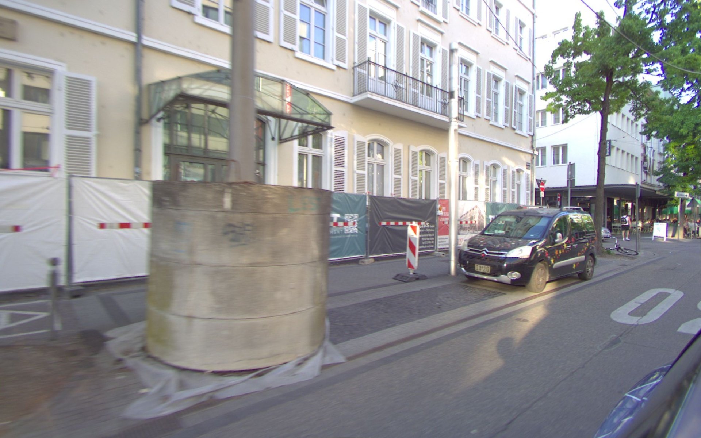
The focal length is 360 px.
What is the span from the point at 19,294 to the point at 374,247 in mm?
7917

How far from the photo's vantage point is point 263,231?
11.9 feet

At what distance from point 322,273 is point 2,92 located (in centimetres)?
686

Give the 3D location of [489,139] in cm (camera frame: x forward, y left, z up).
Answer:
(1672, -660, 335)

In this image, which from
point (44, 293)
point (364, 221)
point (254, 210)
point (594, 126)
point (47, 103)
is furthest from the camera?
point (594, 126)

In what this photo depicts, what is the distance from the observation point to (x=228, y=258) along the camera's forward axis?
3556mm

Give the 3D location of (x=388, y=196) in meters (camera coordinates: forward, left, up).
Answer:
(11.21, -1.33, 0.56)

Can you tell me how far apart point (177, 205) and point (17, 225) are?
13.2 feet

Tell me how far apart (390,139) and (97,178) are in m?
8.71

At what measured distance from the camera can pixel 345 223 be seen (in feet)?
33.0

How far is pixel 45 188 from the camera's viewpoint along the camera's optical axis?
231 inches

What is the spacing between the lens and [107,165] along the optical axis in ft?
23.6

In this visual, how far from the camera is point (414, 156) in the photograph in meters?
13.3

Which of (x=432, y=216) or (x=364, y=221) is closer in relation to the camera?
(x=364, y=221)

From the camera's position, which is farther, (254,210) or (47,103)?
(47,103)

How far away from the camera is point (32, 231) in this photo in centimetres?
583

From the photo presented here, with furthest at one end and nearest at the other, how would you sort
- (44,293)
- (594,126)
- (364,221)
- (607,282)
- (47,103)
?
(594,126)
(364,221)
(607,282)
(47,103)
(44,293)

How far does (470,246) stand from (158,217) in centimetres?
656

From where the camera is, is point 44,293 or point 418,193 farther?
point 418,193

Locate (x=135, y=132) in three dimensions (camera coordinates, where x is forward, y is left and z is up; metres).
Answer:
(7.40, 4.29, 1.62)

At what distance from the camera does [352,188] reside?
1140 centimetres

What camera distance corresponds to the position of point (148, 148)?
7.66 metres

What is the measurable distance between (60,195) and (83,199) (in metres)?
0.35
